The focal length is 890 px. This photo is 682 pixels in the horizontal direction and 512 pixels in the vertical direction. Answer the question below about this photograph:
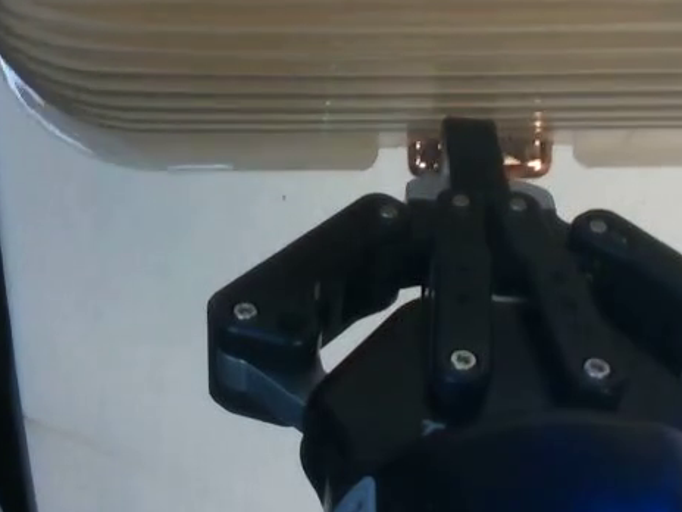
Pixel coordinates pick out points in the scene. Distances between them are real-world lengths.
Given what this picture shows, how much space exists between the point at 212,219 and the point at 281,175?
0.06m

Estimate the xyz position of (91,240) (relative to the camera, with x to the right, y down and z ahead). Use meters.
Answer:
(-0.163, -0.010, 0.587)

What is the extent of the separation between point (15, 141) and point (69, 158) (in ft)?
0.11

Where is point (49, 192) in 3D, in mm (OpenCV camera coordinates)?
(-184, -40, 568)

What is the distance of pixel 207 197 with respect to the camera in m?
0.56

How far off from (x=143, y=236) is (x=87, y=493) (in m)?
0.28

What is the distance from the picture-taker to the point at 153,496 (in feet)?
2.41

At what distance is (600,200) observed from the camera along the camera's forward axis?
538 mm

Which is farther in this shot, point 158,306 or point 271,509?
point 271,509

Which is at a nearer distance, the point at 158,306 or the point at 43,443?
the point at 158,306

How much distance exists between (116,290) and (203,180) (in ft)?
0.37

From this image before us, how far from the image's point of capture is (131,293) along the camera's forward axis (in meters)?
0.61

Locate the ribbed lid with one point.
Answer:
[378, 41]

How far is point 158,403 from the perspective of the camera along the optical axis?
67.0 centimetres

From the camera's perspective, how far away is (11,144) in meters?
0.55

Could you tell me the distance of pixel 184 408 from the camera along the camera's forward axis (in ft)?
2.20

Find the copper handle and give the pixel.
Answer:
(537, 156)

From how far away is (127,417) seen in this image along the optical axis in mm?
681
